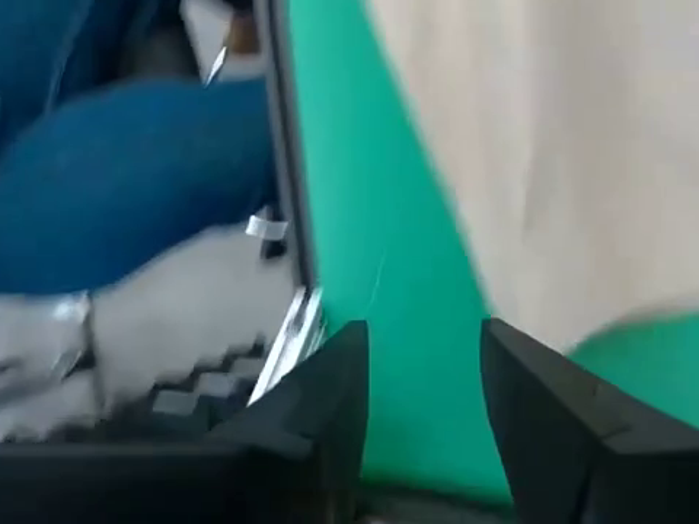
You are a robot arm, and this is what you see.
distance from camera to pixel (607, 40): 17.7 cm
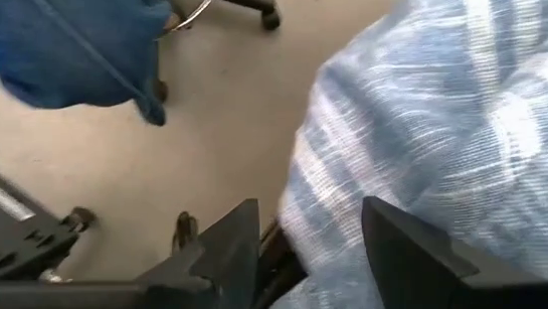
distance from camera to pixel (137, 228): 94.6 cm
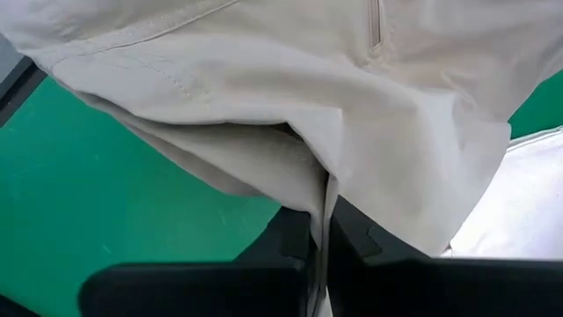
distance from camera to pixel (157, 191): 24.6 cm
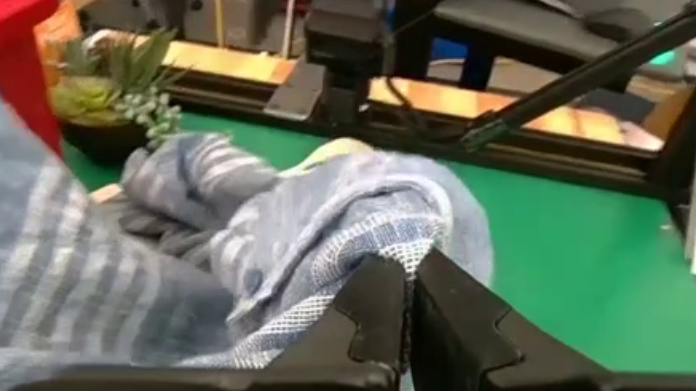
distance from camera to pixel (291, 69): 70.7 cm
